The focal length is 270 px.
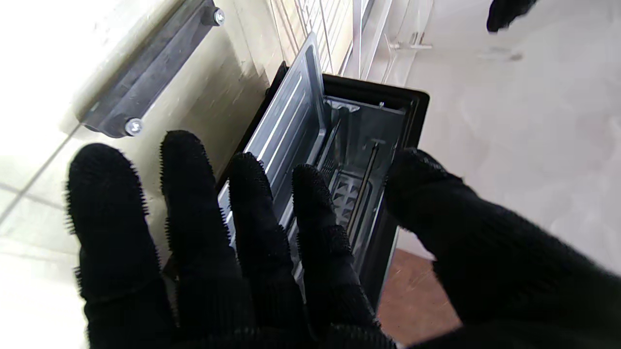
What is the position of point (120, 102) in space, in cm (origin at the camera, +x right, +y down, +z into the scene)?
(-9.9, -4.0, 14.7)

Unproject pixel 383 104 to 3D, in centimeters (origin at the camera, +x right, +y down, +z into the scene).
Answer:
(9.1, -7.4, 28.6)

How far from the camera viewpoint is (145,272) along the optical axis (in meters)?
0.069

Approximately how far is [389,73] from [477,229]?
2.300 ft

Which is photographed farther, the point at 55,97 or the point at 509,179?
the point at 509,179

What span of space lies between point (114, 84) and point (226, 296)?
0.484 ft

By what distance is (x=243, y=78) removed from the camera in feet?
0.947

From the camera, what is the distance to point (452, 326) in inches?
17.16

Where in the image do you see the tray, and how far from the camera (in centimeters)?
(291,131), 26.3 centimeters

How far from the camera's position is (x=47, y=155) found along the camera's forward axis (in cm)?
14.1

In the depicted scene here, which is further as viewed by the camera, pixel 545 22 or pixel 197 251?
pixel 545 22

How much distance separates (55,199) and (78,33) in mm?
94

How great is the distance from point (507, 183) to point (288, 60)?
48.3 centimetres

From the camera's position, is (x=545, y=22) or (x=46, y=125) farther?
(x=545, y=22)

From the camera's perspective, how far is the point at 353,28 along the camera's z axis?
0.580 meters

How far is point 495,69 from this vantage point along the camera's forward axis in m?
0.615

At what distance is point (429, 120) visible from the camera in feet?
2.008

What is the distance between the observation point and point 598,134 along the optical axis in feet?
1.639
